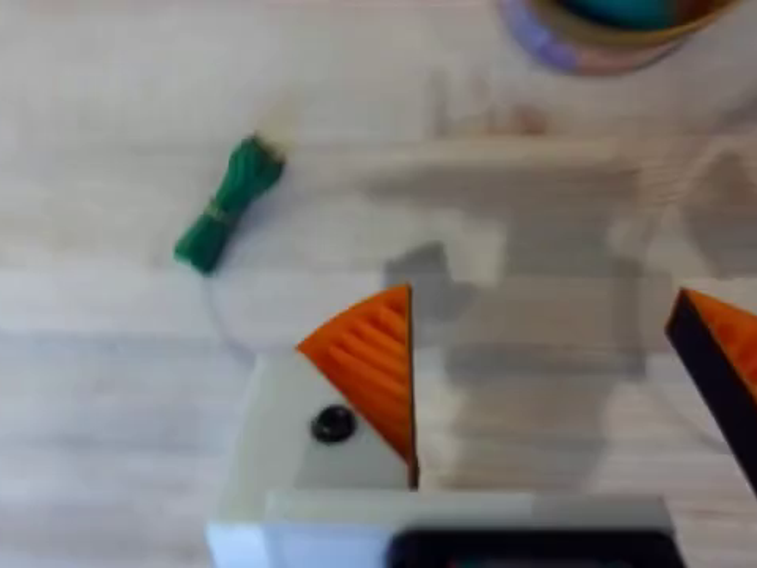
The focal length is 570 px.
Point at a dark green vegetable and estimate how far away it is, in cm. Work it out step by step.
Position in the image: (229, 207)
Edges: (189, 264), (269, 145)
Apparent size = √((269 - 189)² + (264 - 145)²) = 143 px
Actual size ≈ 9.5 cm
Distance from the camera = focal length · actual size / apparent size = 570 · 9.5 / 143 = 37.9 cm
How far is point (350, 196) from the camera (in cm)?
38.5
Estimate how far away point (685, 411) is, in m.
0.376
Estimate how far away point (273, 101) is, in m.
0.386
